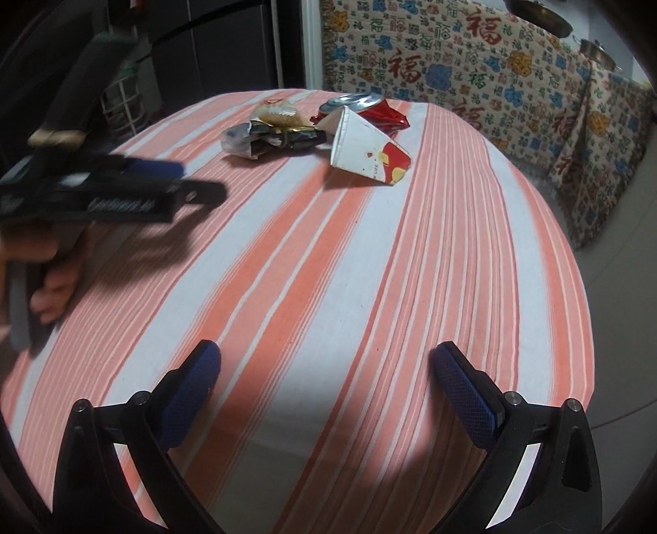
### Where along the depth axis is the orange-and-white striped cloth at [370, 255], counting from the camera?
Approx. 14 centimetres.

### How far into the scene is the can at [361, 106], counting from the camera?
Approx. 19 centimetres.

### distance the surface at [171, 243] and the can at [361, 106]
Approx. 20 centimetres.

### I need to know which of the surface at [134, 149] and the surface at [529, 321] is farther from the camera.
The surface at [134, 149].

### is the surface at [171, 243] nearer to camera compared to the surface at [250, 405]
Nope.

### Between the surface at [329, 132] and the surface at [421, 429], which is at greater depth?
The surface at [329, 132].

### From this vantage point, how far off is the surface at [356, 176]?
Approx. 19 centimetres.

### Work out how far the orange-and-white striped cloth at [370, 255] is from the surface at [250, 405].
Approx. 10 centimetres.

